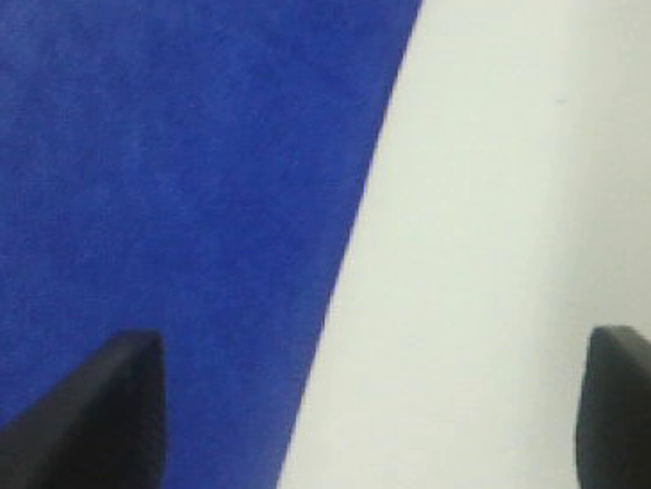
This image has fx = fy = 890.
In this picture, how far from the camera is the spot at column 532, row 404?
[A] 100cm [B] 39cm [C] 25cm [D] 63cm
B
how far the spot at column 248, row 414 from the spot at column 247, row 222
[A] 27cm [B] 15cm [C] 8cm
C
What's the distance from my viewpoint to the spot at column 248, row 414?
[A] 41cm [B] 5cm [C] 20cm [D] 10cm
A
Say the depth of the spot at column 223, row 186.
[A] 57cm [B] 40cm
B
How far away from the viewer does the spot at column 207, row 334 sit?
[A] 40cm [B] 13cm [C] 23cm
A
